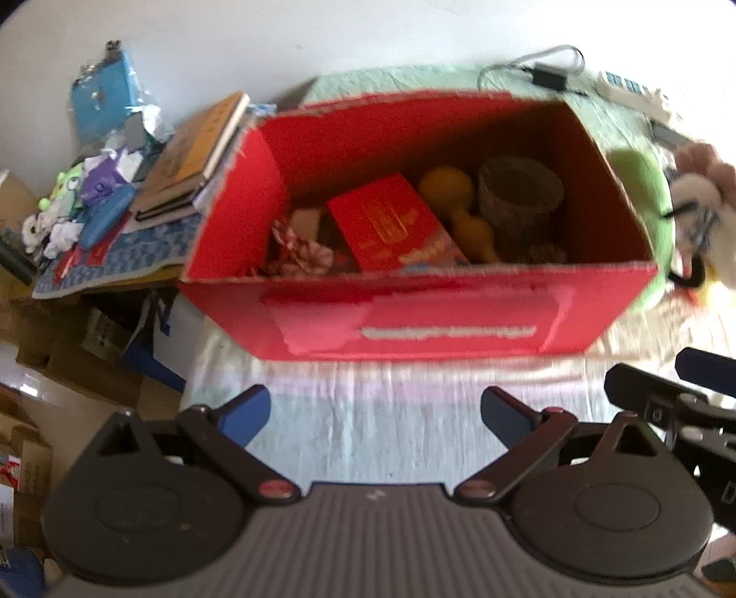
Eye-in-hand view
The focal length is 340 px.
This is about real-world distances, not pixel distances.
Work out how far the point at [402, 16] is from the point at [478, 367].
Somewhere around 0.591 meters.

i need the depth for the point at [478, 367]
Around 0.256 meters.

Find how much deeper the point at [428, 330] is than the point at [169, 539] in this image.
I'd say 0.172 meters.

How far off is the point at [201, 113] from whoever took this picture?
Maybe 0.518 meters.

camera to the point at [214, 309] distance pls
Around 0.201 meters.

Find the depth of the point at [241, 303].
Approximately 0.190 meters.

